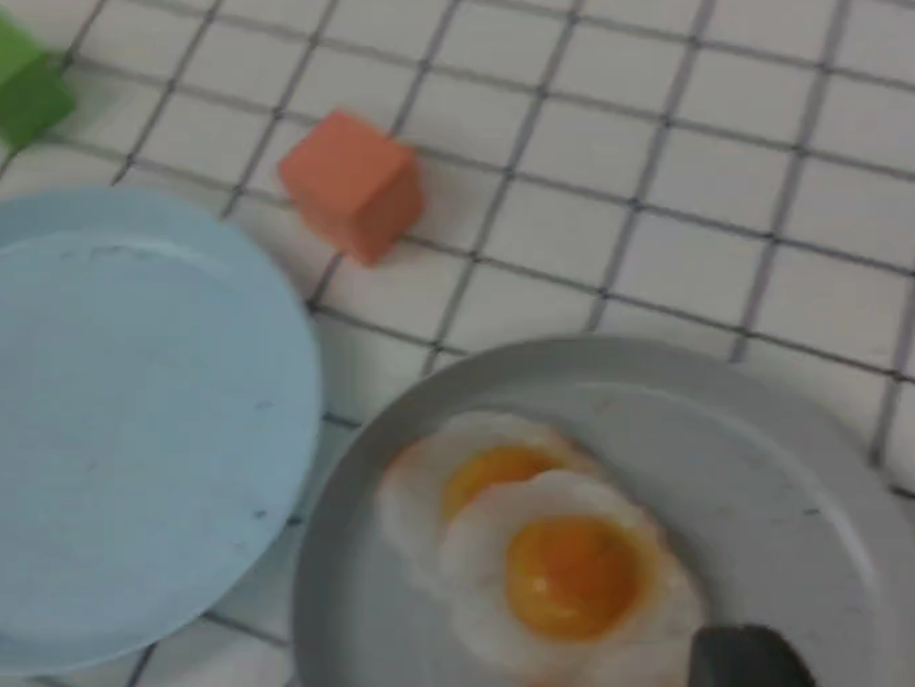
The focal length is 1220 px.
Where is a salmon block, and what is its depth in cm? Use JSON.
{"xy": [345, 170], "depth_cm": 42.6}
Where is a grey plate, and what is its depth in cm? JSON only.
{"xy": [728, 456], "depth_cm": 39.0}
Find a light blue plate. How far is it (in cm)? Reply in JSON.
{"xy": [59, 416], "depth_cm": 43.6}
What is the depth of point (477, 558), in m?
0.368
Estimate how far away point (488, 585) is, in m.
0.365
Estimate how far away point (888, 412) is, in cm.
39.1
